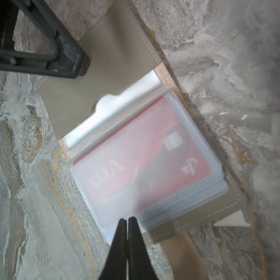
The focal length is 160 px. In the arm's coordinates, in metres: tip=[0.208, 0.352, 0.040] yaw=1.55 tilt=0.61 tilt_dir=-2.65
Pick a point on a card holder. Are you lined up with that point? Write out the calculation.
Card holder: pixel (114, 48)
Going straight down, the gripper lands at: (131, 216)
Offset right in the picture: about -0.015 m
Offset up in the picture: about 0.118 m
Picture right, in the arm's axes = (cos(yaw), sin(yaw)) = (cos(1.55), sin(1.55)) = (0.021, 1.000)
Picture up, in the arm's axes = (-sin(yaw), cos(yaw)) = (-1.000, 0.021)
Move = offset right * picture right + offset up * picture up = -0.015 * (0.021, 1.000) + 0.118 * (-1.000, 0.021) = (-0.118, -0.013) m
Target = tip + move = (0.208, 0.352) + (-0.118, -0.013) = (0.090, 0.339) m
Distance to move = sqrt((-0.118)^2 + (-0.013)^2) = 0.119 m
Lined up (within 0.02 m)? 0.119 >= 0.02, so no
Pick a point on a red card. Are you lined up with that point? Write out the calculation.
Red card: pixel (143, 155)
Going straight down, the gripper lands at: (131, 216)
Offset right in the picture: about 0.009 m
Offset up in the picture: about 0.039 m
Picture right, in the arm's axes = (cos(yaw), sin(yaw)) = (cos(1.55), sin(1.55)) = (0.021, 1.000)
Picture up, in the arm's axes = (-sin(yaw), cos(yaw)) = (-1.000, 0.021)
Move = offset right * picture right + offset up * picture up = 0.009 * (0.021, 1.000) + 0.039 * (-1.000, 0.021) = (-0.039, 0.010) m
Target = tip + move = (0.208, 0.352) + (-0.039, 0.010) = (0.169, 0.362) m
Distance to move = sqrt((-0.039)^2 + 0.010^2) = 0.040 m
Lined up (within 0.02 m)? 0.040 >= 0.02, so no
